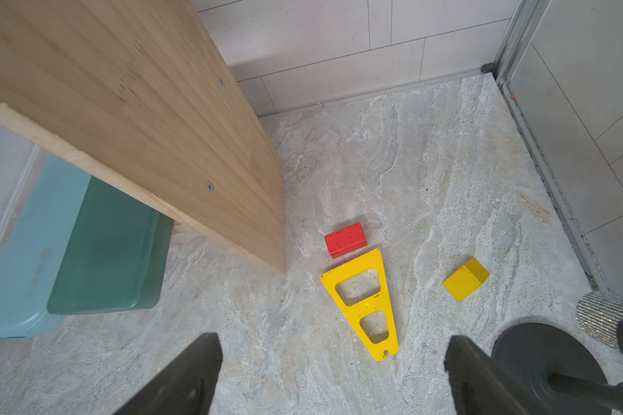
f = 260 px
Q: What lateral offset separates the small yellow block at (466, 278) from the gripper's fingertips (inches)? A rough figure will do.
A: 7 inches right
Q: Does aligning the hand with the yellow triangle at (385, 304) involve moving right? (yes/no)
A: Yes
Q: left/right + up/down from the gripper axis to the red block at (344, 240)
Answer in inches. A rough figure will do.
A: 1 inch right, 5 inches down
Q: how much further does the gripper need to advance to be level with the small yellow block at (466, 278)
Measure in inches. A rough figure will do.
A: 8 inches
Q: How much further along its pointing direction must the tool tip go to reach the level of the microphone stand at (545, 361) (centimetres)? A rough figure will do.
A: 13 centimetres
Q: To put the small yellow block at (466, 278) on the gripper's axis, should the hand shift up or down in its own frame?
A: Down
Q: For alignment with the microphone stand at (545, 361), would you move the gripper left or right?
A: Right
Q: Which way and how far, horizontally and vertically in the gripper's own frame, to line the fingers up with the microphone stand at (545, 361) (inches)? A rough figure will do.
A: 10 inches right, 8 inches down
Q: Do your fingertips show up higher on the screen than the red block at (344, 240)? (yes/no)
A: No
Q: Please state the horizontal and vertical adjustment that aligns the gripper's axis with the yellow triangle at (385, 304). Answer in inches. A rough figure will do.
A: 3 inches right, 7 inches down
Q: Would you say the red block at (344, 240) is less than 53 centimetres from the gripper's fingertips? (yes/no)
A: Yes
